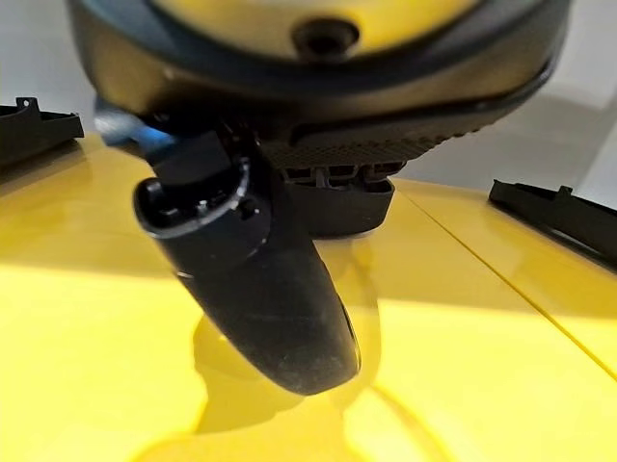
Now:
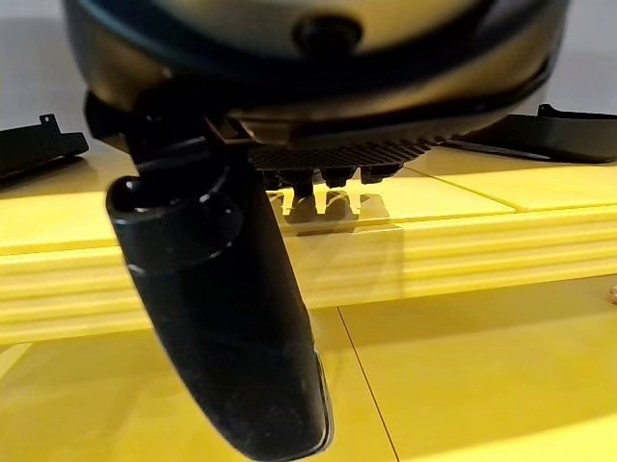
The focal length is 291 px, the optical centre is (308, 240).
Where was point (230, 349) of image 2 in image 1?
on the gripper
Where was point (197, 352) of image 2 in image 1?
on the gripper
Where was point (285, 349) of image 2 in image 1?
on the gripper
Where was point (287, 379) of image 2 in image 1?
on the gripper
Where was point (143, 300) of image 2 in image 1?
on the gripper
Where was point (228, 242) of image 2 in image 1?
on the gripper
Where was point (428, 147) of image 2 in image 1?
on the gripper
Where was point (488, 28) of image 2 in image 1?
on the gripper
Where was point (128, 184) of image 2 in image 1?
on the gripper
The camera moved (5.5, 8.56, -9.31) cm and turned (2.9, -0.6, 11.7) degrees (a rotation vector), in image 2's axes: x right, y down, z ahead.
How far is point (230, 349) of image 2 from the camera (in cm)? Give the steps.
Same point in image 1: it moves with the camera, so can't triangulate
Depth by eye: about 7.1 cm
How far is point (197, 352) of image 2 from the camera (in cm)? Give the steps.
Same point in image 1: it moves with the camera, so can't triangulate
Depth by eye: about 6.9 cm
